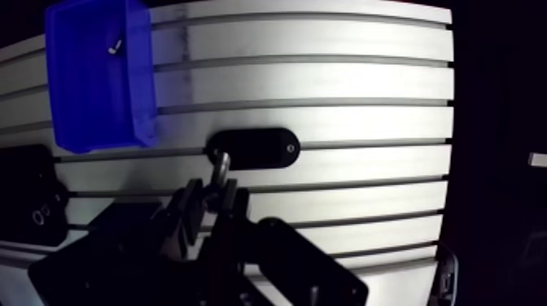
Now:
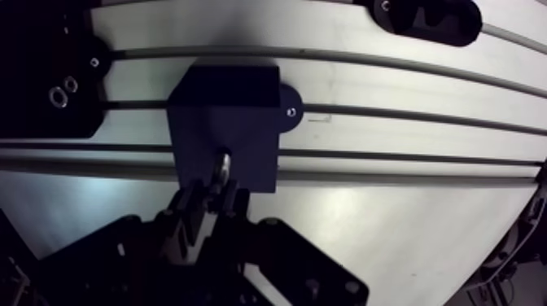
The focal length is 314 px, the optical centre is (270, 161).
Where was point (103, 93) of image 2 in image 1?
[65, 218]
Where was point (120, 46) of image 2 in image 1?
[73, 188]
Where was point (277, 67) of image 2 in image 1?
[160, 203]
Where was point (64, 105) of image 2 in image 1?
[42, 223]
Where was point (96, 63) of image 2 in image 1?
[58, 199]
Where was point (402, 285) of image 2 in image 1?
out of view
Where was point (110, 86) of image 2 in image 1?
[69, 214]
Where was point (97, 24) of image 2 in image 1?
[59, 173]
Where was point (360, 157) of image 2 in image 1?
hidden
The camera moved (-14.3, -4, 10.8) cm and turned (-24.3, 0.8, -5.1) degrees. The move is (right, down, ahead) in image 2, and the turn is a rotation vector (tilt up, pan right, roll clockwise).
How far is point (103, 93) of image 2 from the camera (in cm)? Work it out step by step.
Same point in image 1: (65, 218)
Lens distortion: too large to triangulate
Estimated depth ≈ 25.9 cm
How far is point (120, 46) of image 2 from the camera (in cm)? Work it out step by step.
Same point in image 1: (73, 188)
Lens distortion: too large to triangulate
Estimated depth ≈ 23.1 cm
